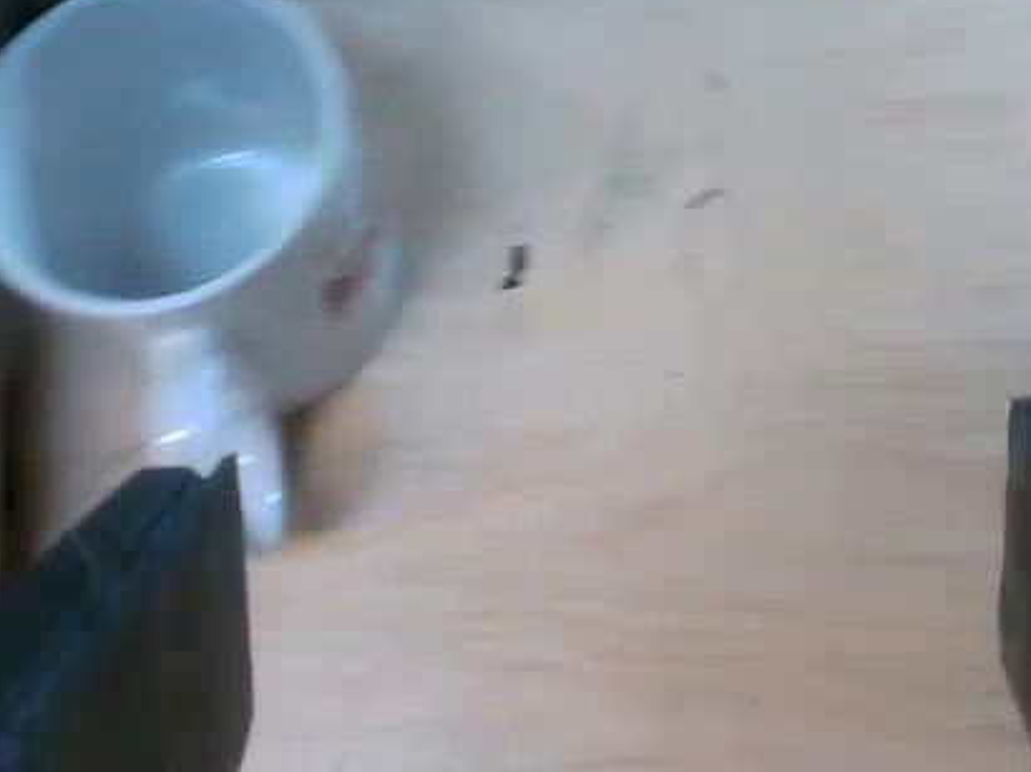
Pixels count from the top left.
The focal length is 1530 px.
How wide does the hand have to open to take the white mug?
7.0 centimeters.
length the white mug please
11.9 centimeters.
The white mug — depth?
40.7 centimeters.
